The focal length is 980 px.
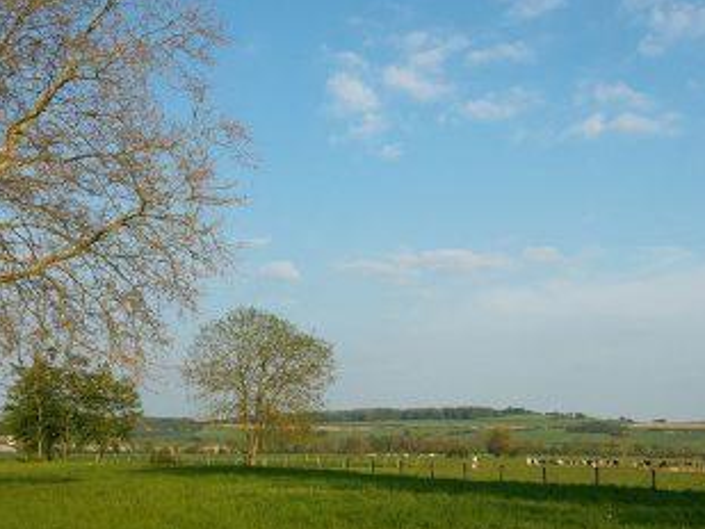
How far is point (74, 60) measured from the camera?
3284cm

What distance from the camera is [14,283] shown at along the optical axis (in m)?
32.2

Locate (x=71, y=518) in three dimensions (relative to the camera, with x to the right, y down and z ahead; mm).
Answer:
(-6887, 6273, 24952)

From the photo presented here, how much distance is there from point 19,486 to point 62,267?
1141 cm

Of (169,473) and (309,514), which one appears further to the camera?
(169,473)

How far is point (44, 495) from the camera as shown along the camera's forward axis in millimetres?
33474

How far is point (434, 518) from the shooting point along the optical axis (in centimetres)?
2292

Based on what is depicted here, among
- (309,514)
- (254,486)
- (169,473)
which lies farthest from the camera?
(169,473)

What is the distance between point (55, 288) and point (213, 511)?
10047mm

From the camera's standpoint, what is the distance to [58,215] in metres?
31.6

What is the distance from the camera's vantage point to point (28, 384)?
33.8 metres

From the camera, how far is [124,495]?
108ft

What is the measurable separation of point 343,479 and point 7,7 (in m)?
23.2

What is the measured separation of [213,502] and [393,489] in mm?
7953

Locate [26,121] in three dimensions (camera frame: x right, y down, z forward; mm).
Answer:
(-10602, -4670, 32752)

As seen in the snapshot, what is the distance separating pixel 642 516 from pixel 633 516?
0.22 m

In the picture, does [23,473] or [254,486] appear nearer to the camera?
[254,486]

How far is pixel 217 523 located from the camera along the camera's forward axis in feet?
76.3

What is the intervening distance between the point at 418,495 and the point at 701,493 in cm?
1065

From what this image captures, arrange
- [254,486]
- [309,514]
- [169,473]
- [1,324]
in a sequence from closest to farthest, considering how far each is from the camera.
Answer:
[309,514] → [1,324] → [254,486] → [169,473]

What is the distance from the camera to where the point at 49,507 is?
28.5m

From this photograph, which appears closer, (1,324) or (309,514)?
(309,514)

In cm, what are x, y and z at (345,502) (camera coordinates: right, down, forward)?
(-16, 675, 2808)
